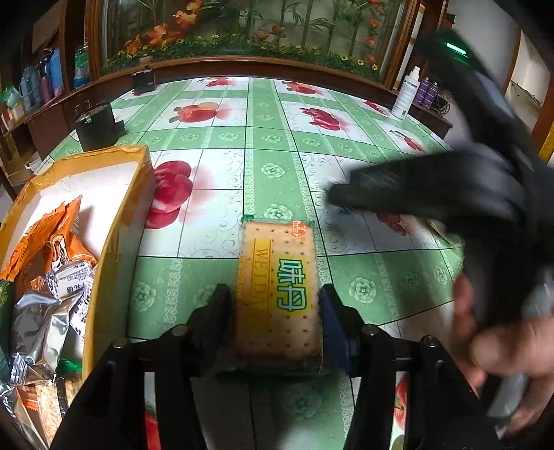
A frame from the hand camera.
more remote of the spot at (378, 342) and the spot at (358, 116) = the spot at (358, 116)
more remote of the spot at (220, 398) and the spot at (387, 356) = the spot at (220, 398)
more remote of the spot at (289, 140) and the spot at (238, 390) = the spot at (289, 140)
measured depth of the spot at (327, 124) = 31.0 centimeters
Euclidean distance the spot at (358, 116) to the spot at (289, 140) = 23.4 centimeters
the spot at (387, 356) / the spot at (220, 398) distance = 9.0 centimeters
the spot at (238, 390) distance from the spot at (327, 124) = 35.9 centimeters
